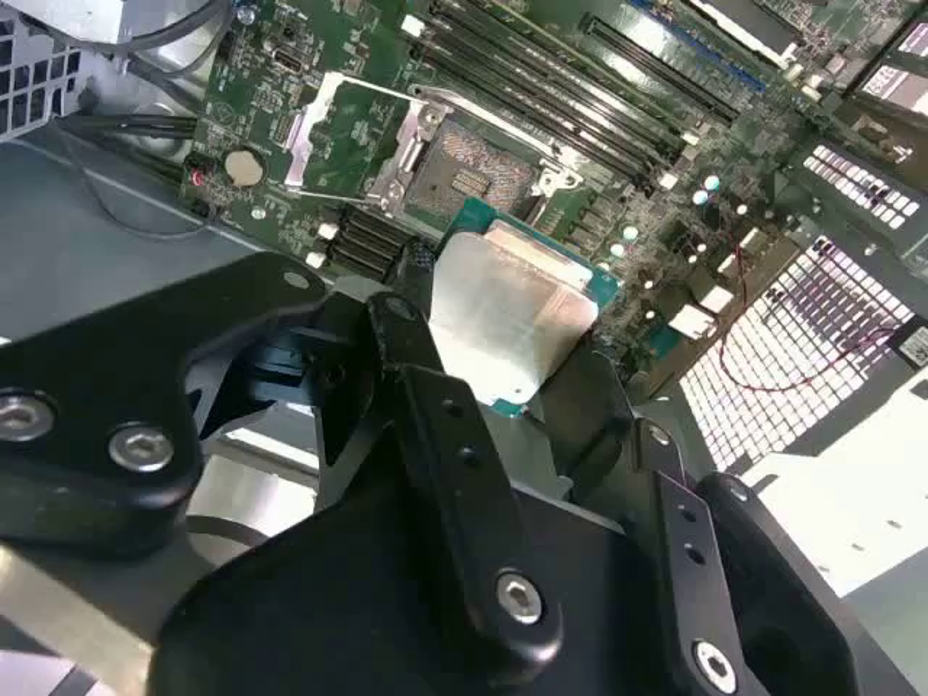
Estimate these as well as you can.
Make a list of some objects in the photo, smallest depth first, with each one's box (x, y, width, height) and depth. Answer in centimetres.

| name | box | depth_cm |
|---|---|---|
| black cable | [44, 0, 185, 55] | 22.6 |
| black RAM slot | [580, 14, 160, 111] | 27.0 |
| black RAM slot | [436, 6, 247, 154] | 27.5 |
| black RAM slot | [432, 17, 236, 147] | 28.1 |
| green motherboard | [183, 0, 735, 373] | 29.9 |
| black cable | [126, 59, 74, 54] | 30.0 |
| black cable | [62, 115, 134, 24] | 31.4 |
| black cable | [58, 119, 126, 67] | 33.2 |
| black cable | [186, 515, 84, 33] | 37.8 |

